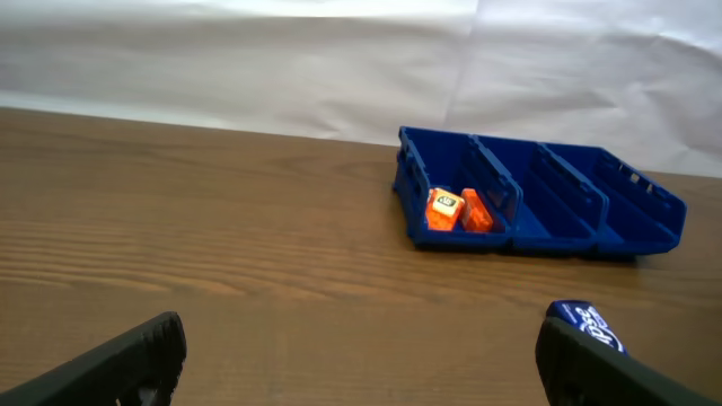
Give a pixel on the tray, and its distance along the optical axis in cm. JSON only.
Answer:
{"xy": [565, 230], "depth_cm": 42.3}

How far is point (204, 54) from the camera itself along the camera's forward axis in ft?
1.74

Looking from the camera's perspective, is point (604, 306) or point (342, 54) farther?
point (342, 54)

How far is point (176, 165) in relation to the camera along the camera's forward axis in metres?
0.48

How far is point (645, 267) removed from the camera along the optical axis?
1.381 ft

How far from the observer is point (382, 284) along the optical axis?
1.129 feet

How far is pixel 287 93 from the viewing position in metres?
0.56

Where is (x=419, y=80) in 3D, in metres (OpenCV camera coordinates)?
(0.101, -0.188, 0.557)

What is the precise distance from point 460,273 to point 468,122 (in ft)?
1.04

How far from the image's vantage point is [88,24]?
1.651 ft

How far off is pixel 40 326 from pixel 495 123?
0.62 m

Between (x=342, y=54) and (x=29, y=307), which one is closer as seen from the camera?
(x=29, y=307)

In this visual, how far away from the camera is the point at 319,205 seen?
17.35 inches

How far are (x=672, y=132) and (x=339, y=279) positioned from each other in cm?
67.3

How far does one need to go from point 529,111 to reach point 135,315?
23.76 inches

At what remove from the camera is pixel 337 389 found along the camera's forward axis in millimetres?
253

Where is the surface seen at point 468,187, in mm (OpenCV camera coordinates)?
(146, -21, 461)

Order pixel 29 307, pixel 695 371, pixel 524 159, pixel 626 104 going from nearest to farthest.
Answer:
pixel 29 307 < pixel 695 371 < pixel 524 159 < pixel 626 104
